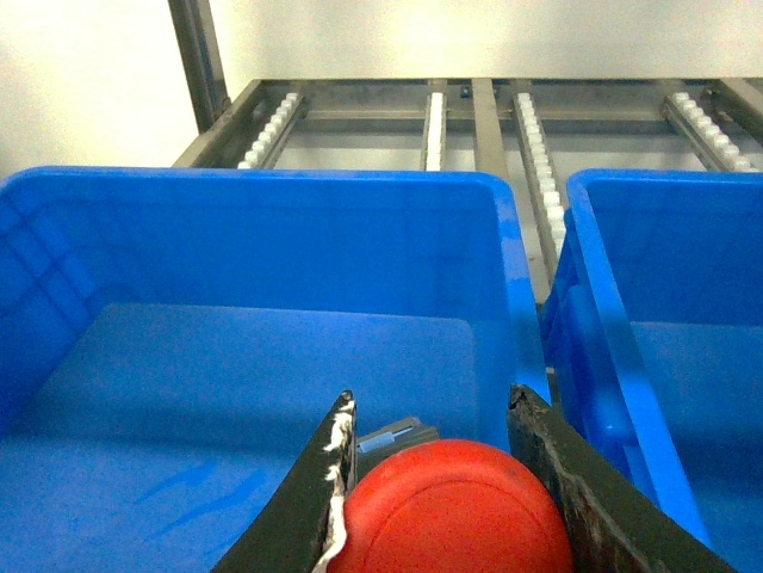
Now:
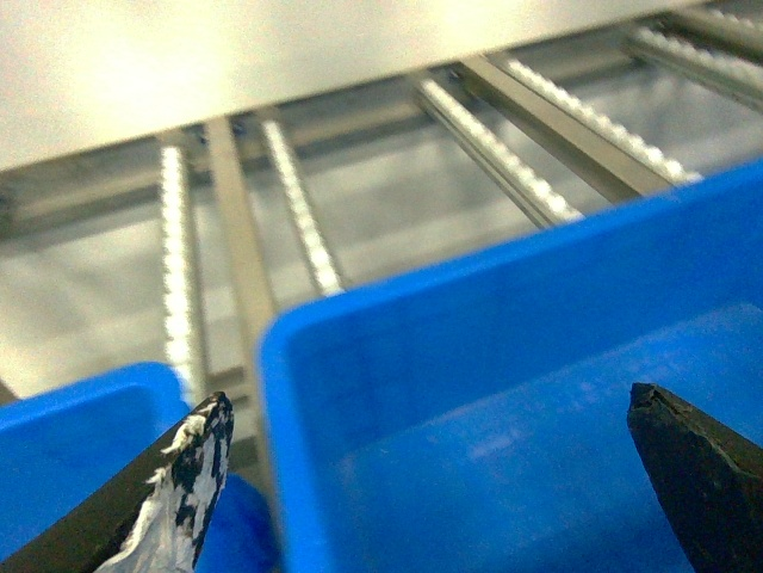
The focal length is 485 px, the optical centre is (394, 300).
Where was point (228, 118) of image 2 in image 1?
[492, 81]
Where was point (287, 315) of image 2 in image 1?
[588, 172]
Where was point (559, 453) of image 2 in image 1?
[740, 384]
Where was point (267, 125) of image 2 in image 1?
[521, 95]
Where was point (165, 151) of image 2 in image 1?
[433, 94]
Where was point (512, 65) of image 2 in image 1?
out of view
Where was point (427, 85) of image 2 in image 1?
[678, 95]
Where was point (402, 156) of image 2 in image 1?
[625, 157]
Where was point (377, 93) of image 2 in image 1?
[625, 92]
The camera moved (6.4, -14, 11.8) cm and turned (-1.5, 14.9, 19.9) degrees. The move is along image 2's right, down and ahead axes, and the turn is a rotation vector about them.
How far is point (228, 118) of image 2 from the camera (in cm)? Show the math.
In image 1: (492, 81)
Lens distortion: small
Without the rotation = (492, 81) rotated by (1.5, -14.9, -19.9) degrees = (284, 66)
Shift in x = 284 − 228 = 56 px
Pixels from centre = 284 − 394 = -110 px
Depth = (focal length × move right − pixels from centre × move ahead) ÷ shift = (485 × 6.4 − (-110) × 11.8) ÷ 56 = (3104 − (-1298)) ÷ 56 = 4402 ÷ 56 = 78.6 cm
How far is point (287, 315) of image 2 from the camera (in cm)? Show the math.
In image 1: (588, 172)
Lens distortion: small
Without the rotation = (588, 172) rotated by (1.5, -14.9, -19.9) degrees = (403, 131)
Shift in y = 131 − 315 = -184 px
Pixels from centre = 131 − 300 = -169 px
Depth = (focal length × move down − pixels from centre × move ahead) ÷ shift = (485 × (-14) − (-169) × 11.8) ÷ (-184) = (-6790 − (-1994.2)) ÷ (-184) = -4795.8 ÷ (-184) = 26.1 cm
